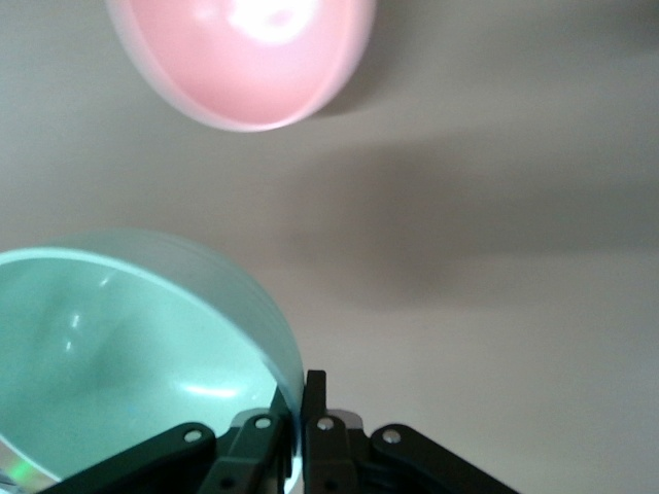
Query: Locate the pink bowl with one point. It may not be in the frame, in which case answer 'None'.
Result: (242, 57)
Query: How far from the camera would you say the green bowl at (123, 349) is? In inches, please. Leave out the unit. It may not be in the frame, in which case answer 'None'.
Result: 7.0
